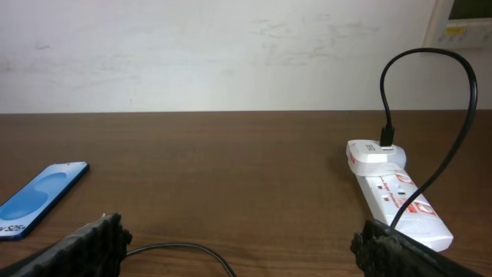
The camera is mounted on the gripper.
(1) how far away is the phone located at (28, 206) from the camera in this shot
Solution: 349 mm
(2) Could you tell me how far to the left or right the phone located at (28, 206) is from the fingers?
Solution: 306 mm to the left
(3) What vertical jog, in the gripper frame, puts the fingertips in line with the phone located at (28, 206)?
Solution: 162 mm down
